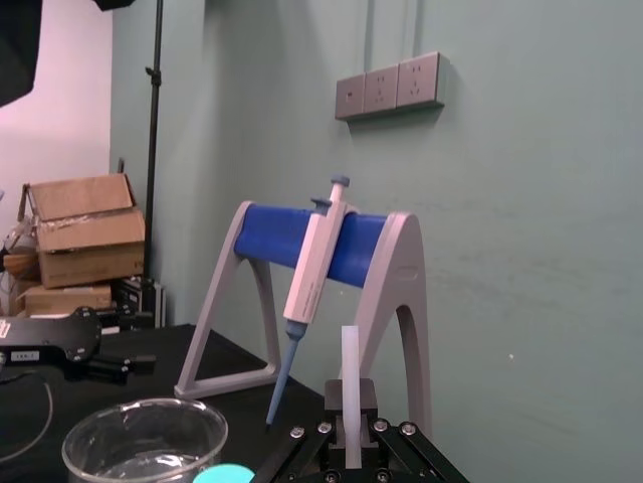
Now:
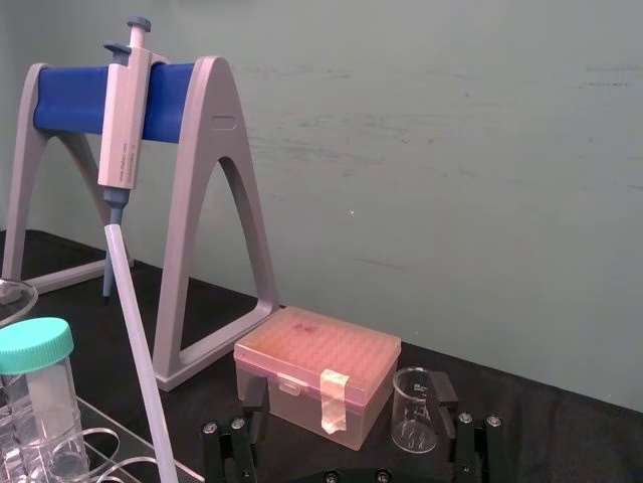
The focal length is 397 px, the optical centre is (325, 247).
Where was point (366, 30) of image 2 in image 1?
[539, 173]
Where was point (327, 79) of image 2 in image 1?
[492, 217]
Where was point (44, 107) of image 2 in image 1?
[246, 236]
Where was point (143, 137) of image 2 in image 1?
[327, 276]
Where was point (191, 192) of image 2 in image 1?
[369, 339]
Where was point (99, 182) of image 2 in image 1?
[285, 314]
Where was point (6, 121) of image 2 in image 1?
[202, 229]
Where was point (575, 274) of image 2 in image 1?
out of view
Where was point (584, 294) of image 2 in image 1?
out of view
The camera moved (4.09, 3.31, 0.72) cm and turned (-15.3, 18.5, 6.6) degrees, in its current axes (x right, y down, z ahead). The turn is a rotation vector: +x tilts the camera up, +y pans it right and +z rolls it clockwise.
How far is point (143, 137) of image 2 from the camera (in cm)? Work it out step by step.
In image 1: (327, 276)
Lens distortion: small
With the camera's turn undone = (327, 276) rotated by (15.3, -18.5, -6.6) degrees = (190, 174)
Parallax in x = 190 − 143 = 47 px
Pixels from centre = 190 − 325 = -135 px
Depth = (focal length × move right − pixels from centre × move ahead) ÷ parallax = (397 × 4.09 − (-135) × 0.72) ÷ 47 = (1623.73 − (-97.2)) ÷ 47 = 1720.93 ÷ 47 = 36.6 cm
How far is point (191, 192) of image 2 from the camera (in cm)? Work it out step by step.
In image 1: (369, 339)
Lens distortion: small
With the camera's turn undone = (369, 339) rotated by (15.3, -18.5, -6.6) degrees = (243, 233)
Parallax in x = 243 − 191 = 52 px
Pixels from centre = 243 − 325 = -82 px
Depth = (focal length × move right − pixels from centre × move ahead) ÷ parallax = (397 × 4.09 − (-82) × 0.72) ÷ 52 = (1623.73 − (-59.04)) ÷ 52 = 1682.77 ÷ 52 = 32.4 cm
